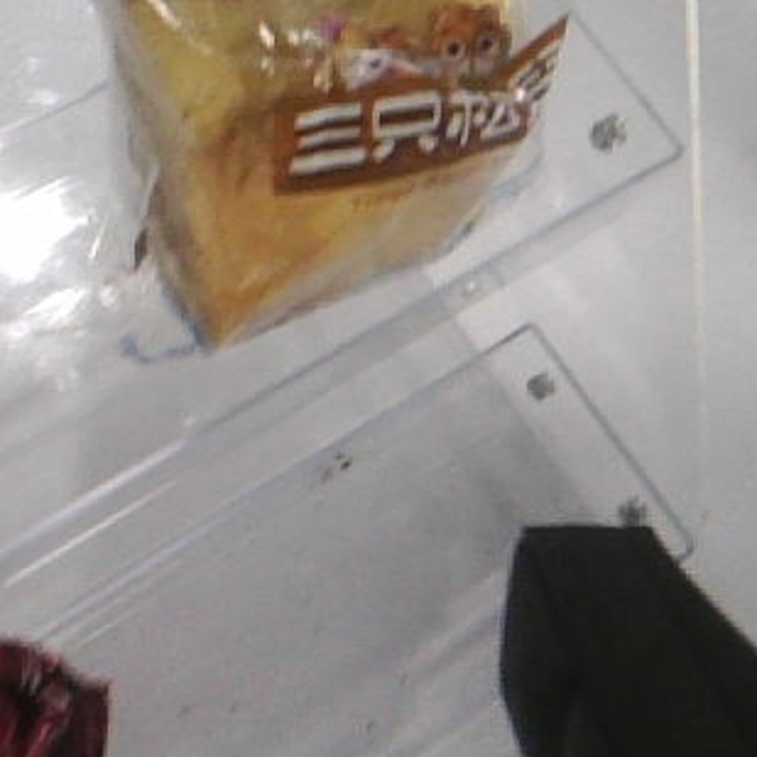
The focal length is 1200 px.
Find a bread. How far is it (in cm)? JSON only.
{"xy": [314, 60], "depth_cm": 20.6}
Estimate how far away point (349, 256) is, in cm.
23.7
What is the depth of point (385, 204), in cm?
22.0
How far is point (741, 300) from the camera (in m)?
0.41
